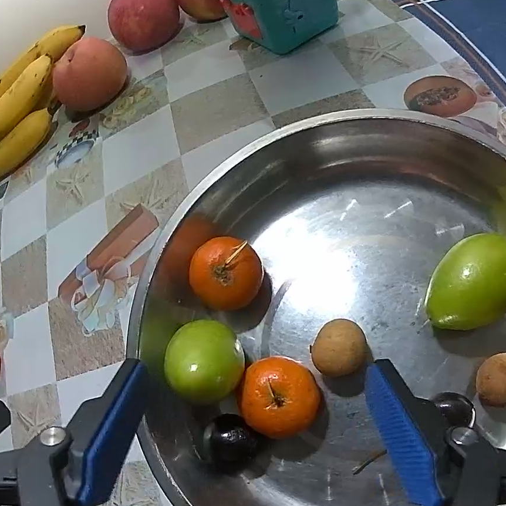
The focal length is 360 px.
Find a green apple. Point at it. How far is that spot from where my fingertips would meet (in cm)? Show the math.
Where the fingertips would meet: at (257, 369), depth ≈ 12.9 cm
Green apple: at (203, 361), depth ≈ 13.8 cm
Ahead = object depth − fingertip depth = 13.8 − 12.9 = 0.9 cm
Right of the fingertips ≈ -2.1 cm
Down from the fingertips ≈ 0.0 cm
Total distance = √(ahead² + right² + down²) = √(0.9² + (-2.1)² + 0.0²) = 2.3 cm
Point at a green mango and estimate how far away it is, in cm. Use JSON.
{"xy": [475, 280], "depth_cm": 12.9}
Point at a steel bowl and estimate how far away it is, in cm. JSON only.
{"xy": [374, 118], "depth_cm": 16.8}
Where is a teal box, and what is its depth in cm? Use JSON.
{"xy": [286, 2], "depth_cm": 20.2}
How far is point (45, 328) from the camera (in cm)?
23.2
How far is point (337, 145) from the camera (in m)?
0.18
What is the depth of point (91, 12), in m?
0.30
